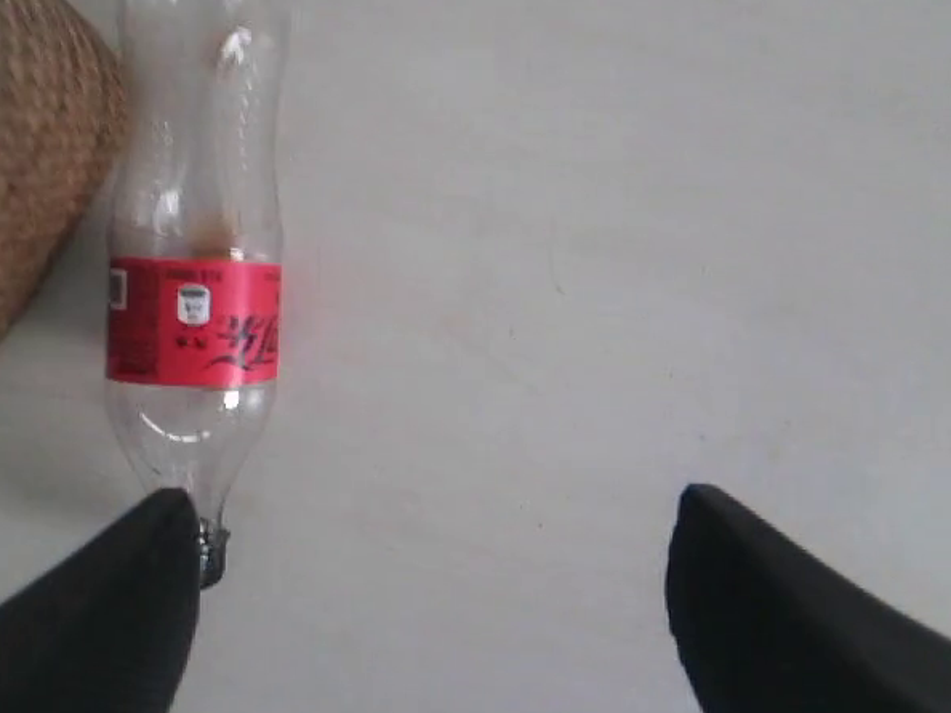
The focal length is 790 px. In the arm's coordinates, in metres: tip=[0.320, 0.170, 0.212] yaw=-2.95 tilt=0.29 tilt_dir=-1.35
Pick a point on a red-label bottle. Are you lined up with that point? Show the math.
Red-label bottle: pixel (196, 310)
Going straight down, the gripper lands at: (435, 376)
Offset right in the picture ≈ -0.084 m
Offset up in the picture ≈ 0.030 m
Picture right, in the arm's axes = (cos(yaw), sin(yaw)) = (cos(-2.95), sin(-2.95)) = (-0.982, -0.190)
Picture up, in the arm's axes = (-sin(yaw), cos(yaw)) = (0.190, -0.982)
Move = offset right × picture right + offset up × picture up = -0.084 × (-0.982, -0.190) + 0.030 × (0.190, -0.982) = (0.088, -0.013) m
Target = tip + move = (0.320, 0.170) + (0.088, -0.013) = (0.408, 0.157) m
Distance to move = √(0.088² + (-0.013)²) = 0.089 m
Lined up (within 0.02 m)? 0.089 ≥ 0.02, so no
